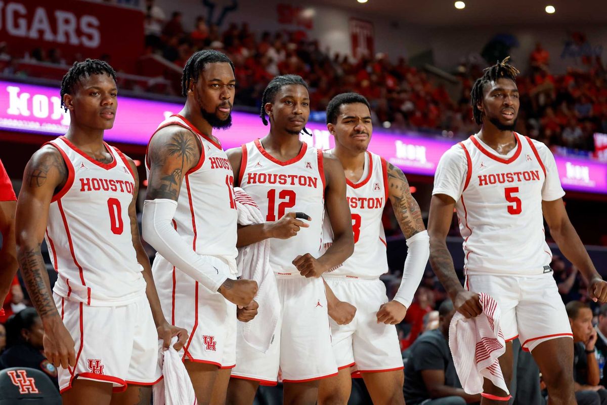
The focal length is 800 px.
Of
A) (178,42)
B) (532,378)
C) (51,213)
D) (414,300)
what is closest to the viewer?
(51,213)

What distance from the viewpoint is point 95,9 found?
1463 cm

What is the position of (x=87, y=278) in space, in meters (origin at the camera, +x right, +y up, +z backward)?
(-0.91, -0.32, -3.37)

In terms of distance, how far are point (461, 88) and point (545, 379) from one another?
18.3m

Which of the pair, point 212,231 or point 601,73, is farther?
point 601,73

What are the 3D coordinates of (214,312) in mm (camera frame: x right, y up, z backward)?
(-416, -513, -3748)

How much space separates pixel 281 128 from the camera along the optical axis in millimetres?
4434

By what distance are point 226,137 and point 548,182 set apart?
28.6 feet

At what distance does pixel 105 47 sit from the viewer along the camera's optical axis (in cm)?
1455

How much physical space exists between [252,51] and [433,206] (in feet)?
42.2

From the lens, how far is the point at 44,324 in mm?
3178

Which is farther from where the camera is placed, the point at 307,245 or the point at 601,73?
the point at 601,73

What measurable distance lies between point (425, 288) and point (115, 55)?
7.18 meters

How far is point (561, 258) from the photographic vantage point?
49.6 ft

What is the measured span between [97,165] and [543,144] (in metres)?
2.98

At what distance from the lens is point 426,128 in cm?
1545

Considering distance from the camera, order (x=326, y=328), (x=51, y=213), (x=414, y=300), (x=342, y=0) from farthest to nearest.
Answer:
1. (x=342, y=0)
2. (x=414, y=300)
3. (x=326, y=328)
4. (x=51, y=213)

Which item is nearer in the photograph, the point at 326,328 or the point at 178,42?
the point at 326,328

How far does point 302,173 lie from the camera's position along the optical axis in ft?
14.3

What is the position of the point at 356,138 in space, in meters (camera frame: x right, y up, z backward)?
(0.31, 0.38, -4.79)

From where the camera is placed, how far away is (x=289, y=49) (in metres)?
18.6

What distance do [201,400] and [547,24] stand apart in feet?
75.1

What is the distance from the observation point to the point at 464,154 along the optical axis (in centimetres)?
493
